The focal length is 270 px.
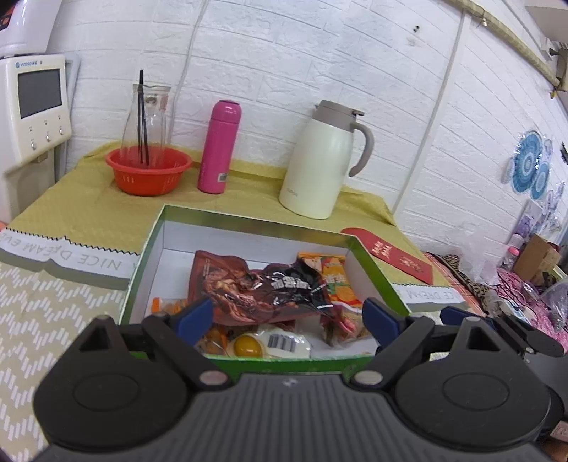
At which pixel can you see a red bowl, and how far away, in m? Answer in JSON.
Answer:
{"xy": [147, 171], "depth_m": 0.404}

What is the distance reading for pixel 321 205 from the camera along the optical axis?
59.6 centimetres

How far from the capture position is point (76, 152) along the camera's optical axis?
1.613 ft

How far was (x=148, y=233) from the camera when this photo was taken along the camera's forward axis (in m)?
0.36

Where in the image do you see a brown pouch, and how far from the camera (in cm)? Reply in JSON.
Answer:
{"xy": [227, 284], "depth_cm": 25.0}

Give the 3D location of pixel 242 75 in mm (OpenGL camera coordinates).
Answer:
(-115, 367, -518)

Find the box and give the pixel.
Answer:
(153, 249)

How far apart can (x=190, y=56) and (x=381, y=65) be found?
1.553 feet

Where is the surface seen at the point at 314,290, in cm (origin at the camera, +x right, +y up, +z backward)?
(2.4, -5.7, -27.7)

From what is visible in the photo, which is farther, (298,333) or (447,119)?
(447,119)

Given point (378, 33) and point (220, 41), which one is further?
point (378, 33)

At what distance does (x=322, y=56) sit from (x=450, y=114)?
1.455ft

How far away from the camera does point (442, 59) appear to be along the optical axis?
0.56 meters

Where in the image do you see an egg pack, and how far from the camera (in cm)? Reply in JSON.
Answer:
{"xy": [270, 345], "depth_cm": 23.9}

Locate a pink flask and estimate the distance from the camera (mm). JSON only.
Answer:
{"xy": [220, 146], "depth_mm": 511}

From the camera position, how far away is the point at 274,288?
0.27 metres

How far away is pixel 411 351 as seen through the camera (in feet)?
0.23

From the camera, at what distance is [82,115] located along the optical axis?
45.1 centimetres

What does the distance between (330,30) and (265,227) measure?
20.43 inches

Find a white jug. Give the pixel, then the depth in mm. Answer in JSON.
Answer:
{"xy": [320, 160], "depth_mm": 547}

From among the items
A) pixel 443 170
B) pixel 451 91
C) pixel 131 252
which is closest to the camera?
pixel 131 252

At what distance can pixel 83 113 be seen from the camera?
0.45 m

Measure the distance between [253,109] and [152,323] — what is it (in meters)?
0.59
